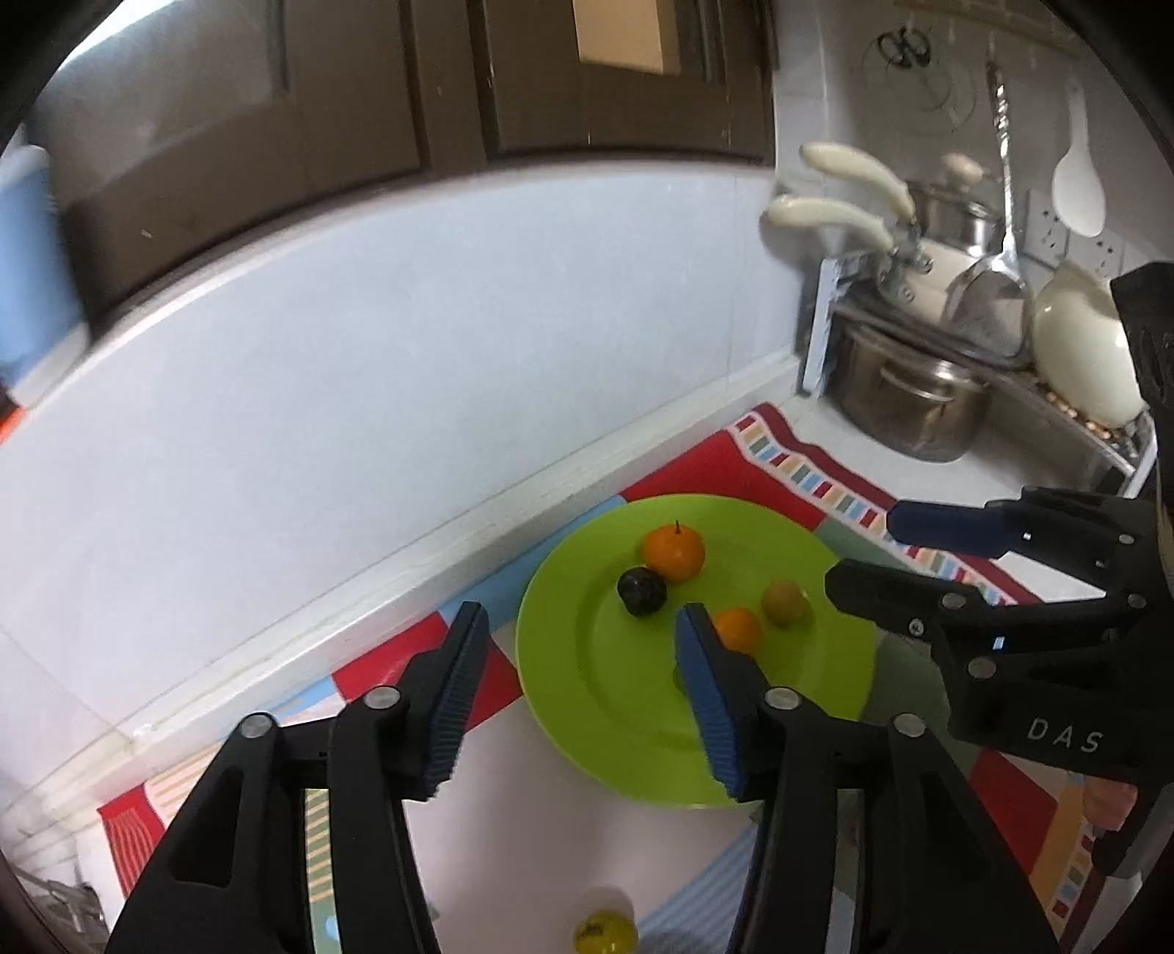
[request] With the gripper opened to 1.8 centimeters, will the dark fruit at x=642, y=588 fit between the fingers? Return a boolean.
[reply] false
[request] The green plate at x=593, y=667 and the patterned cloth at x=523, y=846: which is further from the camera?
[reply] The green plate, it's more distant.
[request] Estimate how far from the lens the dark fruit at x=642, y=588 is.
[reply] About 26.6 centimeters.
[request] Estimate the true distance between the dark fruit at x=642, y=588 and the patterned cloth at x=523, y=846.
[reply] Roughly 16.5 centimeters in a straight line.
